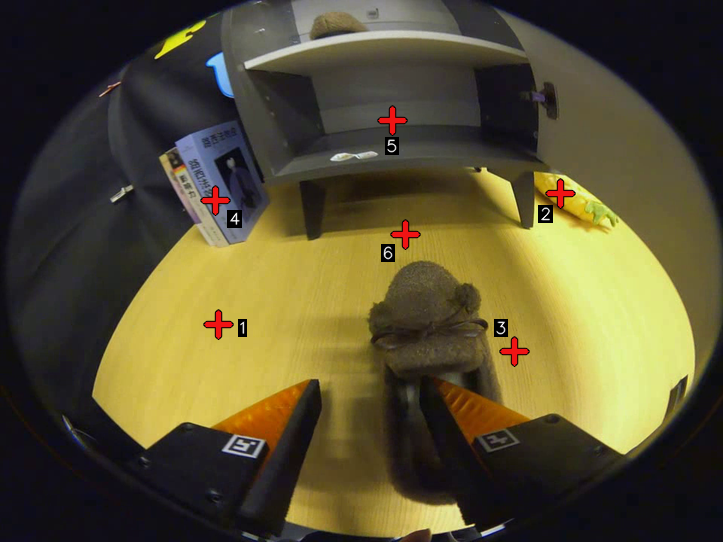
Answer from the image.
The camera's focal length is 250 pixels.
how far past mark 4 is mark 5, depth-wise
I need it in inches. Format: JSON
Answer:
{"value_in": 2.5}
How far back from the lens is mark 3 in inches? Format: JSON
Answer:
{"value_in": 7.6}
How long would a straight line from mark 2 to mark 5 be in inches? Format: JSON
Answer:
{"value_in": 14.4}
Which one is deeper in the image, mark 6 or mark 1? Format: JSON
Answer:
{"value": "mark 6"}
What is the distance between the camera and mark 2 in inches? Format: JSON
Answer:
{"value_in": 12.5}
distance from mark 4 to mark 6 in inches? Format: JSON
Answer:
{"value_in": 12.6}
